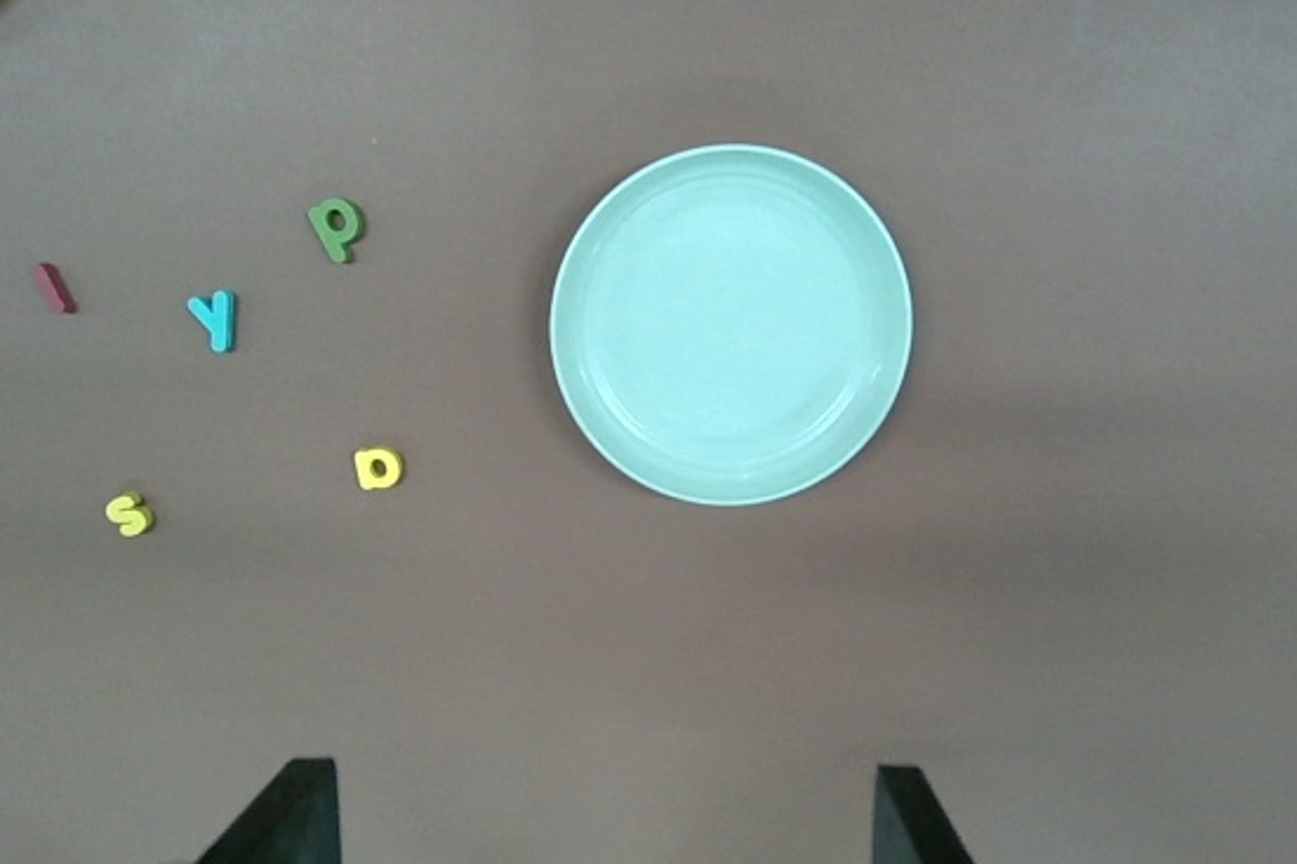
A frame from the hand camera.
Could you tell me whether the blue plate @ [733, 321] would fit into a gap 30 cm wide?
Yes.
